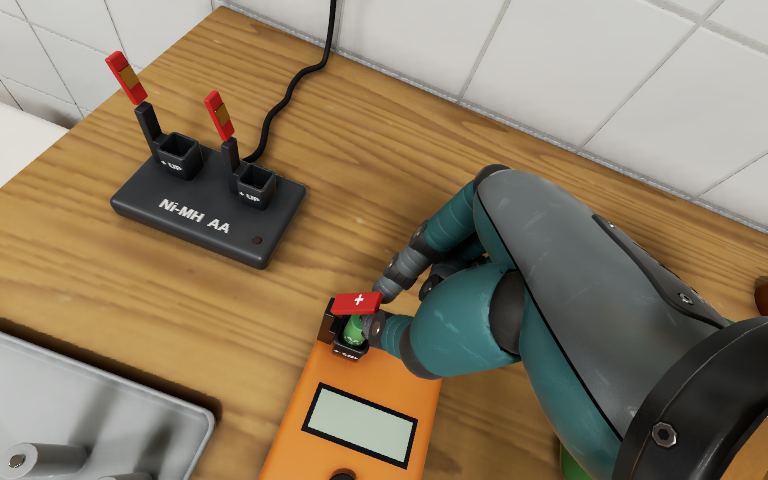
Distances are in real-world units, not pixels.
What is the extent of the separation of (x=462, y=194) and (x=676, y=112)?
370mm

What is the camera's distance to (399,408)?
0.233 metres

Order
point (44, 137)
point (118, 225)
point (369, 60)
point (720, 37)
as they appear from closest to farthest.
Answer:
point (118, 225) < point (720, 37) < point (369, 60) < point (44, 137)

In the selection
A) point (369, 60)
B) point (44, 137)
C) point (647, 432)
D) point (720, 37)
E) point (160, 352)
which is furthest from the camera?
point (44, 137)

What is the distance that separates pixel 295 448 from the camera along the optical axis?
20.9 cm

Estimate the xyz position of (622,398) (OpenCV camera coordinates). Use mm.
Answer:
(42, 28, 65)

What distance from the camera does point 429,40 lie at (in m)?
0.394

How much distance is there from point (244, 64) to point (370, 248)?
9.67 inches

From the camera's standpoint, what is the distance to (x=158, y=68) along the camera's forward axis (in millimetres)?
358

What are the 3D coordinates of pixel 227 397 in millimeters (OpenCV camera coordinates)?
(-99, 100, 235)

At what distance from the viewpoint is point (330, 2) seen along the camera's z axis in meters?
0.370

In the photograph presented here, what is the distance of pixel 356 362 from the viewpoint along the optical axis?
23.8cm

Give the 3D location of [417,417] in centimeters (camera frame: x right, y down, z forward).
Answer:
(2.1, 11.1, 23.3)

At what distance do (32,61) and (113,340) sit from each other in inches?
26.07

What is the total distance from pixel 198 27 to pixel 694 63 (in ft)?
1.618

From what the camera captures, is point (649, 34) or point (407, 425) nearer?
point (407, 425)

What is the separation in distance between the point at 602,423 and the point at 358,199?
0.286 meters

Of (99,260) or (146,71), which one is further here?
(146,71)

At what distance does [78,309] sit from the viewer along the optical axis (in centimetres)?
24.0

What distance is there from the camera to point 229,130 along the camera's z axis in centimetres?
23.8

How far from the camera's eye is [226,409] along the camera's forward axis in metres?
0.232

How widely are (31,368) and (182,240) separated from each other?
111 millimetres

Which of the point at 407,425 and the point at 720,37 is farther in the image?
the point at 720,37
